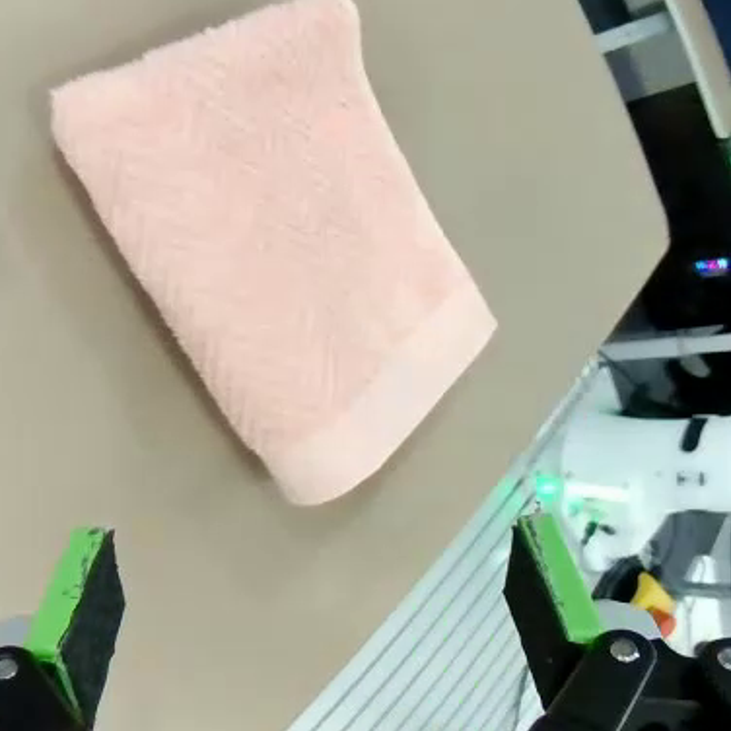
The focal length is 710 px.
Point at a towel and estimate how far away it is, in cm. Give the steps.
Location: (271, 222)
Opposite edges: (188, 37), (380, 466)
Size in pixels = sqrt((380 - 188)^2 + (466 - 37)^2) = 470 px
Actual size ≈ 24.9 cm
Depth = focal length * actual size / size in pixels = 710 * 24.9 / 470 = 37.6 cm
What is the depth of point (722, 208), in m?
1.647
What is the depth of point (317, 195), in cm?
38.1
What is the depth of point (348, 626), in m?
0.442
